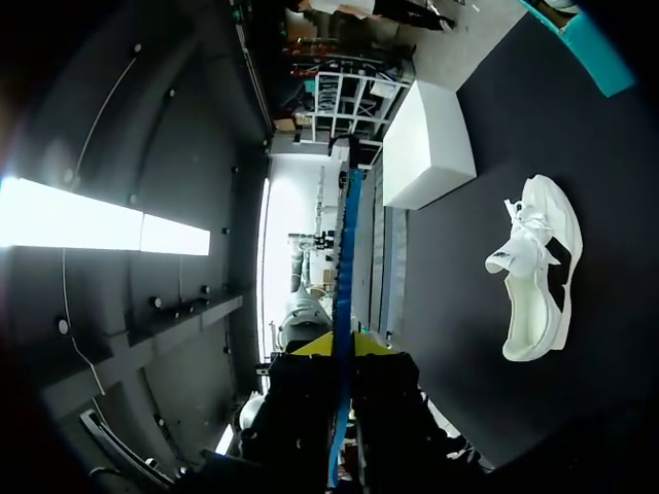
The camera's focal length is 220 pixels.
the point at 249,296 rearward offset from the point at 509,207 ... 13.9 feet
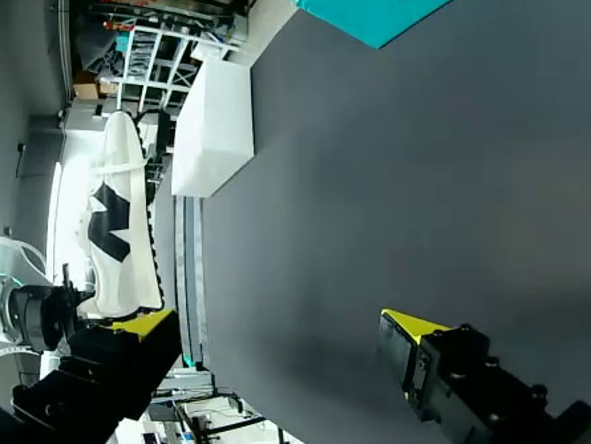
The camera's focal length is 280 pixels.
the point at 209,28 rearward offset from the point at 278,229 ... 7.0 feet
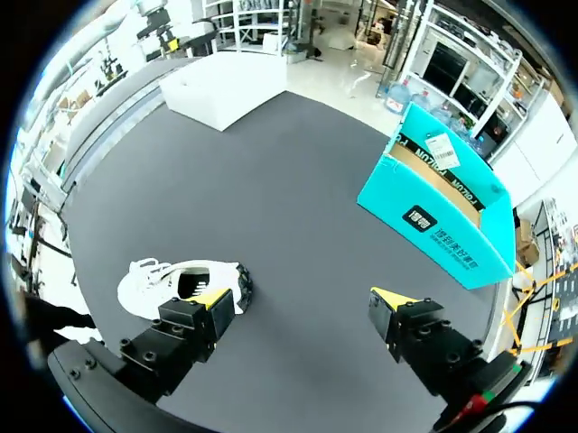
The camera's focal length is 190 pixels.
the point at 452,284 rearward offset from the point at 190,360 ... 0.9 feet
